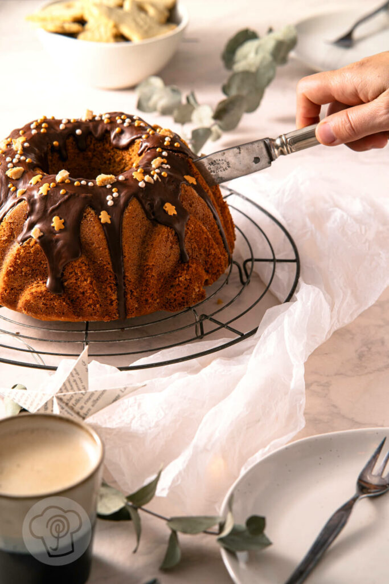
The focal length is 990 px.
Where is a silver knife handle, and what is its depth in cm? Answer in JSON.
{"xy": [293, 141], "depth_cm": 88.3}
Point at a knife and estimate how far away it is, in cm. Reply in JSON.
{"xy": [253, 155], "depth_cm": 89.4}
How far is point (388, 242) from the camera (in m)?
0.949
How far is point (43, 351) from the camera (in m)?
0.835
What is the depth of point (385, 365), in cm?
82.5
